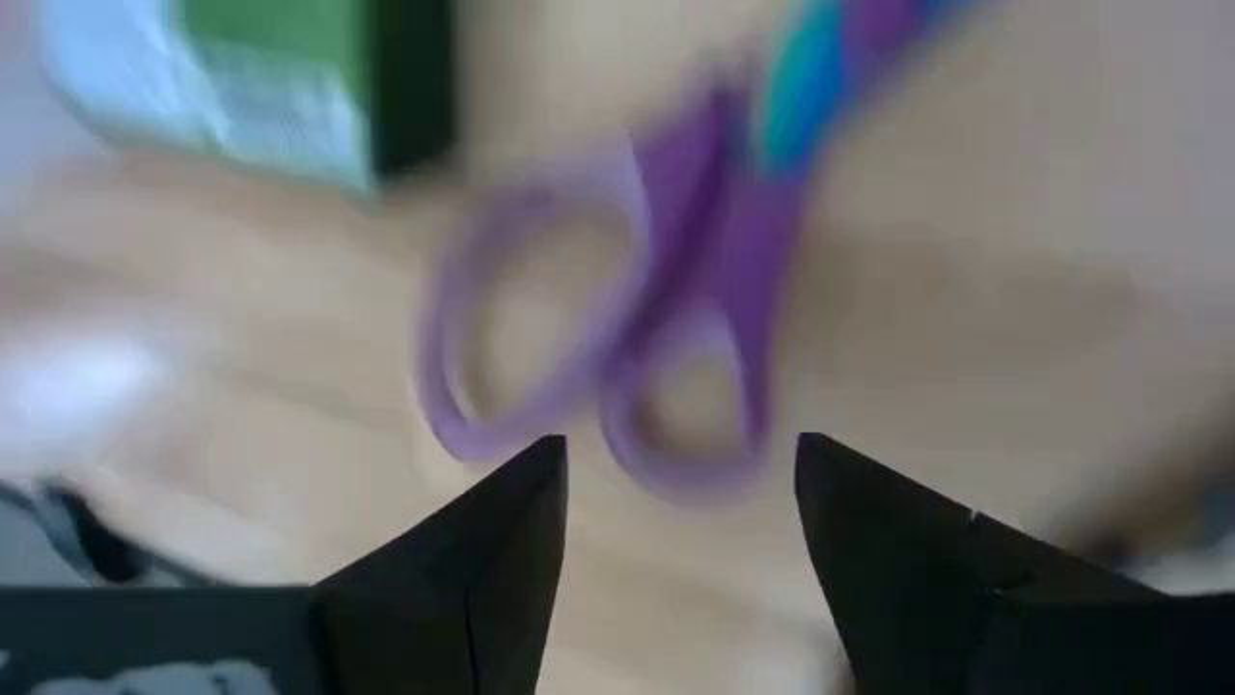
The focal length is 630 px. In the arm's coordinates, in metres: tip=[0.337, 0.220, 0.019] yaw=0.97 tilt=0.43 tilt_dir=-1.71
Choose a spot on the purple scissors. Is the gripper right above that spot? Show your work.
Purple scissors: pixel (637, 307)
Where the gripper would land: (714, 387)
Offset right in the image ≈ -0.014 m
Offset up in the image ≈ 0.019 m
Image right, in the arm's axes = (cos(yaw), sin(yaw)) = (cos(0.97), sin(0.97)) = (0.565, 0.825)
Image up, in the arm's axes = (-sin(yaw), cos(yaw)) = (-0.825, 0.565)
Move = offset right × image right + offset up × image up = -0.014 × (0.565, 0.825) + 0.019 × (-0.825, 0.565) = (-0.024, -0.001) m
Goal = tip + move = (0.337, 0.220) + (-0.024, -0.001) = (0.313, 0.219) m
Length of the move = √((-0.024)² + (-0.001)²) = 0.024 m
Lined up (within 0.02 m)? 0.024 ≥ 0.02, so no
